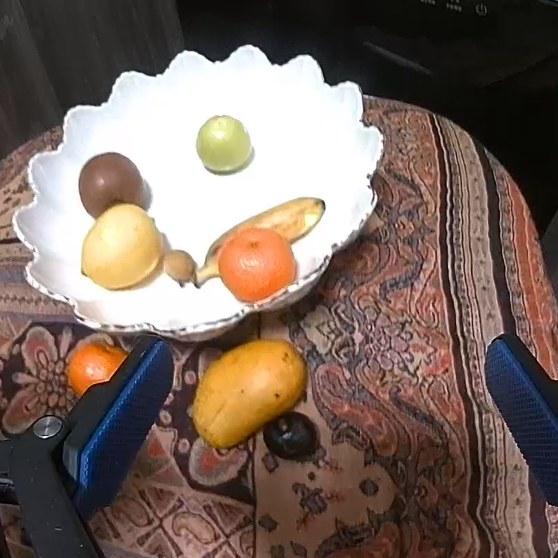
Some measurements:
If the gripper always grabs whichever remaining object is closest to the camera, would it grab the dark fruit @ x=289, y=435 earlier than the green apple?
yes
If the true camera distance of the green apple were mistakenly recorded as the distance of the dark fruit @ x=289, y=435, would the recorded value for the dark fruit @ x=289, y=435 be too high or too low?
too high
